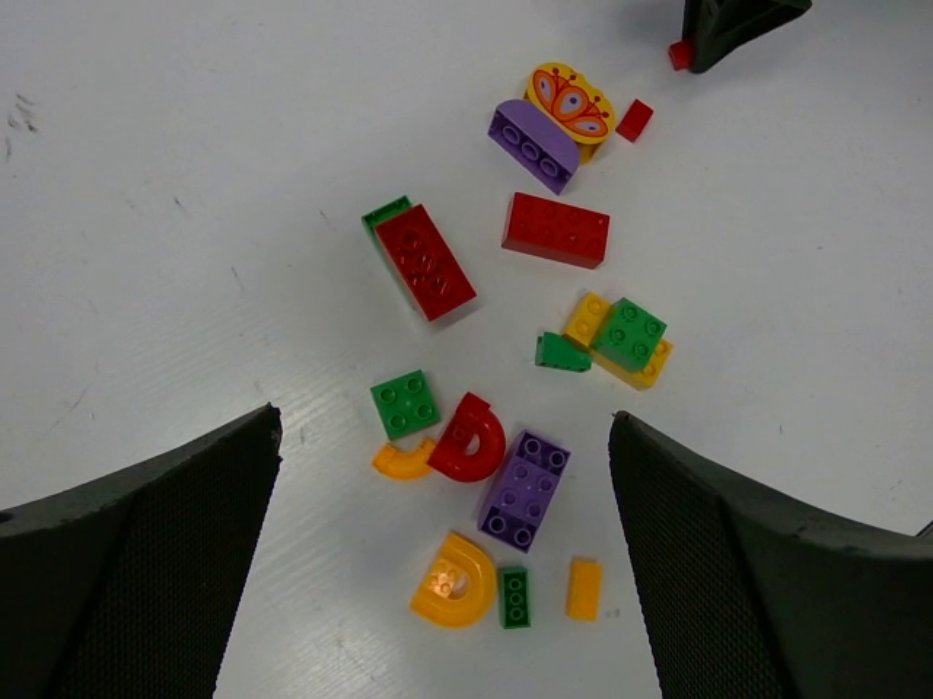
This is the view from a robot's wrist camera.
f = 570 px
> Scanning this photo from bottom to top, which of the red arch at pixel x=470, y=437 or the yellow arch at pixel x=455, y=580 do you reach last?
The red arch
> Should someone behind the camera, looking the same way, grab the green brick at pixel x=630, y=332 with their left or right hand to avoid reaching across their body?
Right
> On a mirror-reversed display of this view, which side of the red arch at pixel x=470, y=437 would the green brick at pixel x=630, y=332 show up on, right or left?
Left
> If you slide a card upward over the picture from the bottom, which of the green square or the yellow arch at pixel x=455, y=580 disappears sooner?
The yellow arch
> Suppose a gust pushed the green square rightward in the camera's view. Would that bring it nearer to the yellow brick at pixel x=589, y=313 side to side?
Yes
